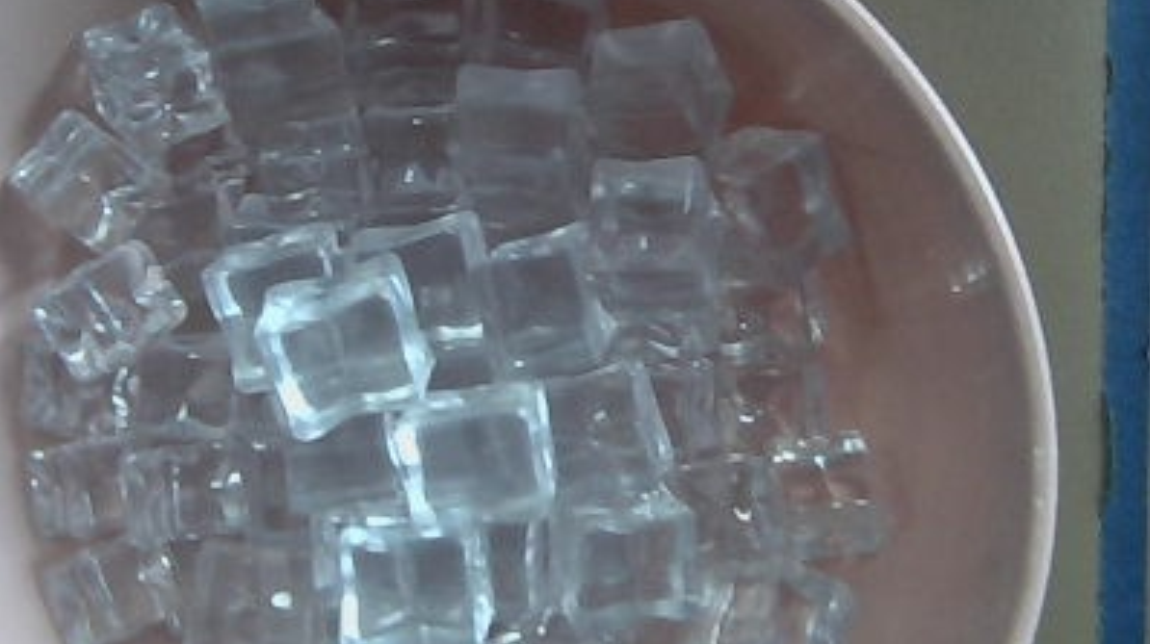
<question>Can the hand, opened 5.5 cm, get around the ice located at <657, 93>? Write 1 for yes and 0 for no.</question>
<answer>1</answer>
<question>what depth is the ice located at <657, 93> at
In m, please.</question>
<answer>0.24 m</answer>
